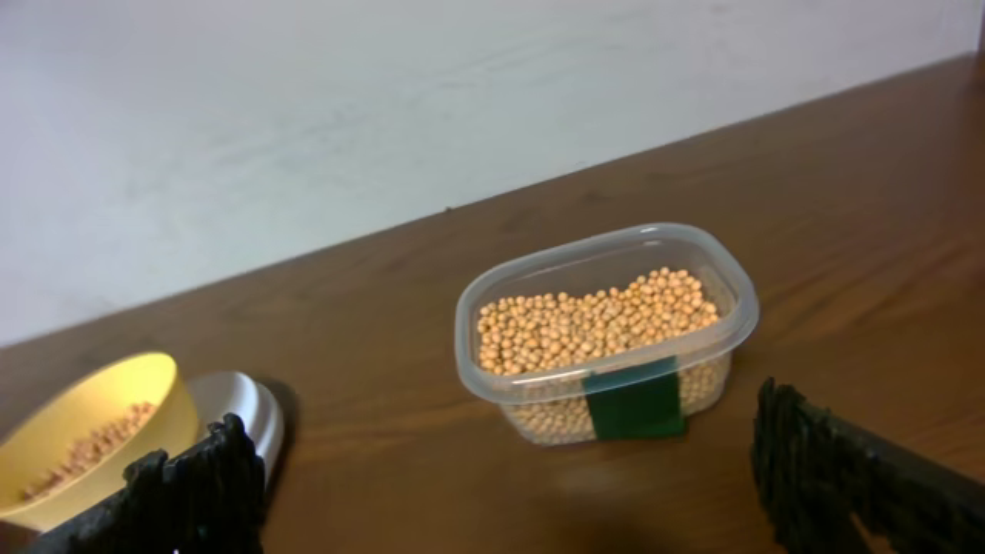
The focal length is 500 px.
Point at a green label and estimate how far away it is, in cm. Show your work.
Location: (634, 410)
Endpoints: (590, 410), (678, 395)
Apparent size = √((678 − 590)² + (410 − 395)²) = 89 px
Actual size ≈ 4.5 cm
Depth = focal length × actual size ÷ apparent size = 500 × 4.5 ÷ 89 = 25.3 cm
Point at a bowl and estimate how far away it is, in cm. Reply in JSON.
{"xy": [139, 379], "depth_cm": 36.1}
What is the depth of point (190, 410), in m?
0.330
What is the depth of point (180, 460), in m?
0.079
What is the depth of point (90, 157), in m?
0.567
